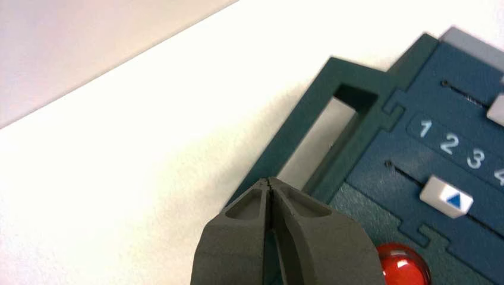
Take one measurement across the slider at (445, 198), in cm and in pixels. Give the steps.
Real size ≈ 1.5 cm
Opposite edges: (439, 210), (453, 186)
Size in the image = √((453 − 439)² + (210 − 186)²) = 28 px
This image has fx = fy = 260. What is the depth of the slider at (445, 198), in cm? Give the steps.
Distance = focal length × real size ÷ size in the image = 260 × 1.5 ÷ 28 = 13.9 cm
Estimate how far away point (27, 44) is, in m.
0.223
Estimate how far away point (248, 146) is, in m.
0.245
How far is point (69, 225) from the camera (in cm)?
26.2
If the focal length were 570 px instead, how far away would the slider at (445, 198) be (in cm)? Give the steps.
Distance = focal length × real size ÷ size in the image = 570 × 1.5 ÷ 28 = 30.5 cm
